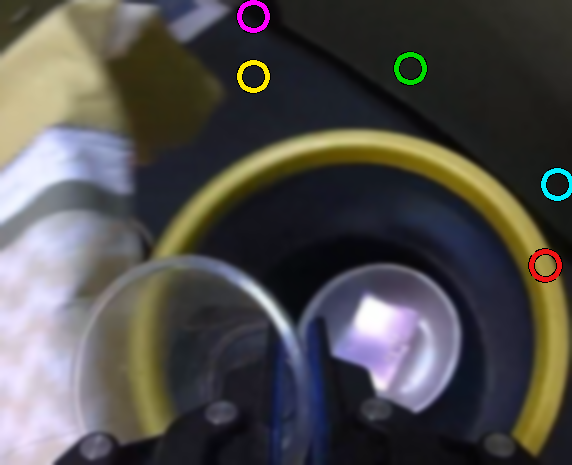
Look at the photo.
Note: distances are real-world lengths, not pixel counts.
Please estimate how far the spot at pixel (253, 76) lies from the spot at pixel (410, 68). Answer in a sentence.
I'd say 56.6 centimeters.

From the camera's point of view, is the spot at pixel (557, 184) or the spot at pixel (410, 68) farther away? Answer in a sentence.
That would be the spot at pixel (410, 68).

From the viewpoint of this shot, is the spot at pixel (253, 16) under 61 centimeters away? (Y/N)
N.

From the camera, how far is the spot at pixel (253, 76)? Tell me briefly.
Maybe 117.5 centimeters.

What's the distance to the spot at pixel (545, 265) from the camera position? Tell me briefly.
18.1 centimeters, roughly.

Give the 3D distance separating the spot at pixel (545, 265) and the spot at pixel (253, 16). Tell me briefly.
Straight line: 135.3 centimeters.

